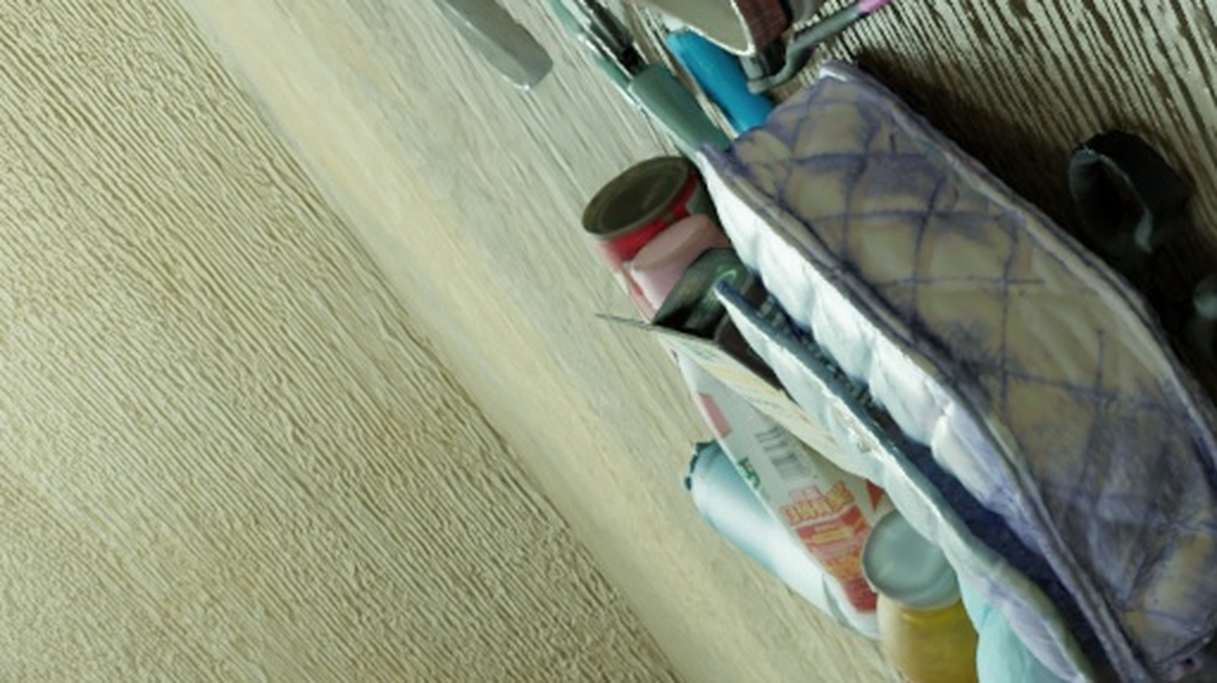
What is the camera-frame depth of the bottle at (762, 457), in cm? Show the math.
Edges: (661, 332), (874, 638)
Physical size across the line of sight ≈ 15.6 cm
Size in the image = √((874 − 661)² + (638 − 332)²) = 373 px
Focal length ≈ 2190 px
Distance from the camera = focal length × physical size / size in the image = 2190 × 15.6 / 373 = 91.6 cm
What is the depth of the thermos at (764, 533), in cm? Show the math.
Edges: (696, 445), (875, 639)
Physical size across the line of sight ≈ 13.4 cm
Size in the image = √((875 − 696)² + (639 − 445)²) = 264 px
Distance from the camera = focal length × physical size / size in the image = 2190 × 13.4 / 264 = 111.2 cm
